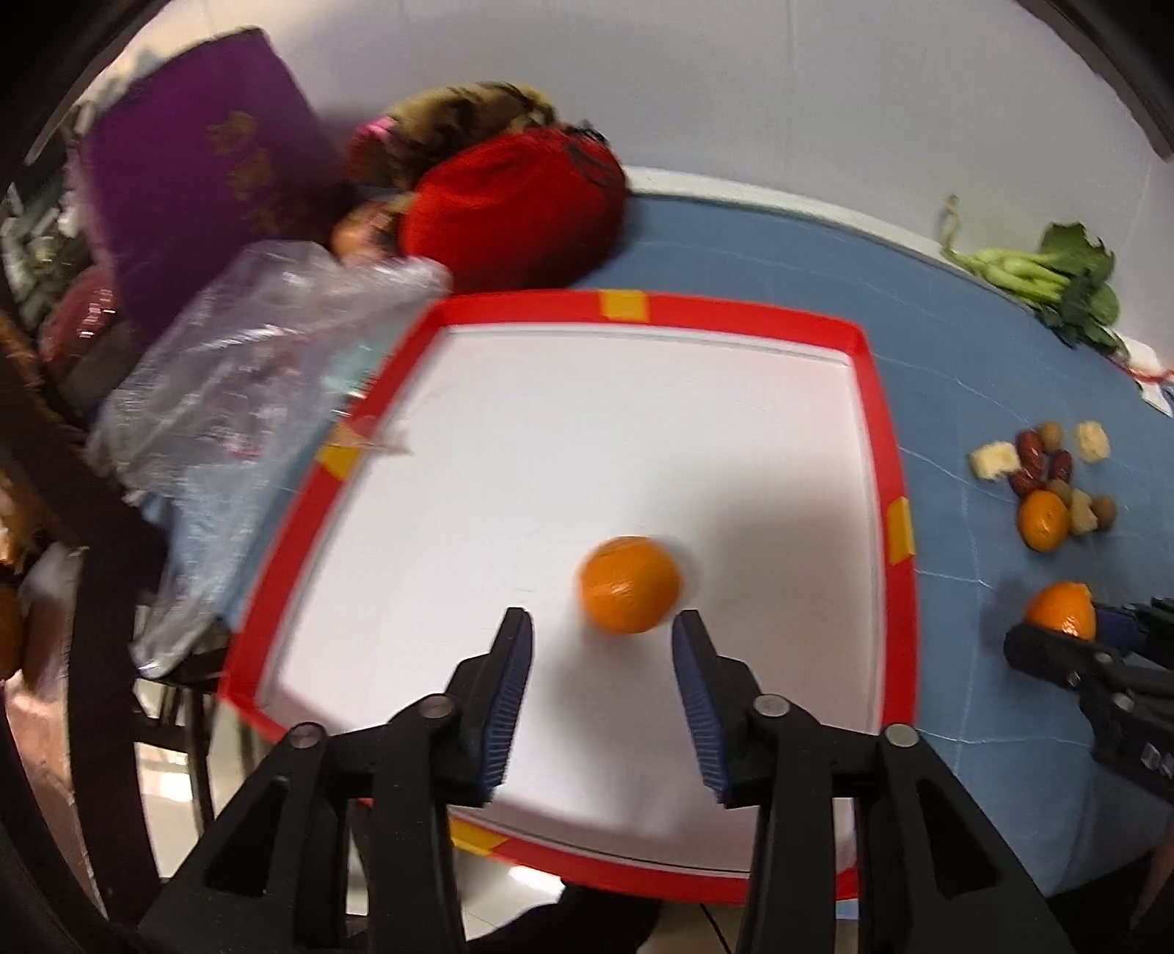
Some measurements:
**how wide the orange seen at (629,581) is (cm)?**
3.3cm

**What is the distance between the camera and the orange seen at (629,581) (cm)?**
14.9cm

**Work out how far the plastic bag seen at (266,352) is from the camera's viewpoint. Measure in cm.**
22.5cm

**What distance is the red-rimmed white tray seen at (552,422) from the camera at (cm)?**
22.5cm

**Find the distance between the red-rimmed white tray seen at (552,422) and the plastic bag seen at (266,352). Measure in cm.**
20.3cm

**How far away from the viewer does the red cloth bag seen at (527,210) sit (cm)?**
24.3cm

